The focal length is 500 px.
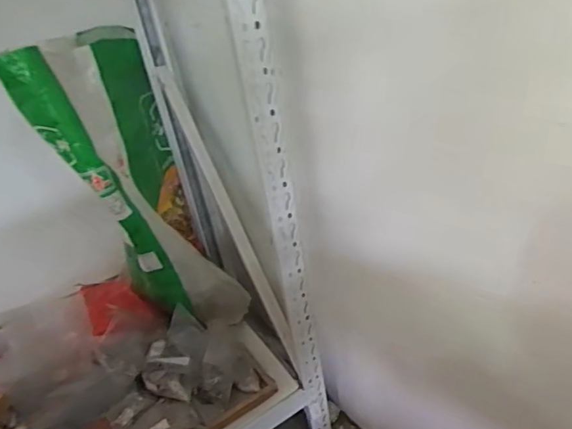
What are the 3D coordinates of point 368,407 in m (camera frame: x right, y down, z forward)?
(0.189, 0.440, 1.116)

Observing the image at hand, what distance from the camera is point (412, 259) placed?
783 millimetres

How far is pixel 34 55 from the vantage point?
0.88 meters

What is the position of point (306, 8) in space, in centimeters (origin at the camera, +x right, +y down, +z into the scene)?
(3.1, -27.3, 68.9)

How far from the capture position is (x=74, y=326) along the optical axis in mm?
1125

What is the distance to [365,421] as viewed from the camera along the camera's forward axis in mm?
1137

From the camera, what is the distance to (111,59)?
1.04 meters

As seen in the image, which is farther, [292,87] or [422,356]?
[422,356]

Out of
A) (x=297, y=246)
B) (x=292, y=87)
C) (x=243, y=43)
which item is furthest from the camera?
(x=297, y=246)

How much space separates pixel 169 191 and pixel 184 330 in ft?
1.10

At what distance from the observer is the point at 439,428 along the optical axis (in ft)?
3.25

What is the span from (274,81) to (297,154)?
120 mm

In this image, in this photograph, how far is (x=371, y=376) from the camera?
1.07 metres

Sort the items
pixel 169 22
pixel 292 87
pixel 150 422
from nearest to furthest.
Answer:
1. pixel 292 87
2. pixel 150 422
3. pixel 169 22

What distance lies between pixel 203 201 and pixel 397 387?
2.145ft

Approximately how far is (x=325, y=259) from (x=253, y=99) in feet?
1.04

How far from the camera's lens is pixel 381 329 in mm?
949

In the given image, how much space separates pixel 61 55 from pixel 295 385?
745 millimetres

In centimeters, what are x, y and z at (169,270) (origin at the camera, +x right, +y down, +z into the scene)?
(-22.1, 11.3, 105.3)

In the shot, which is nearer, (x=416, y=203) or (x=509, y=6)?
(x=509, y=6)

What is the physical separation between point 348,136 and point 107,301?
71.4cm

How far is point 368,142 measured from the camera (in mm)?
707

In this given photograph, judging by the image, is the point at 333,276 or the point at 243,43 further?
the point at 333,276
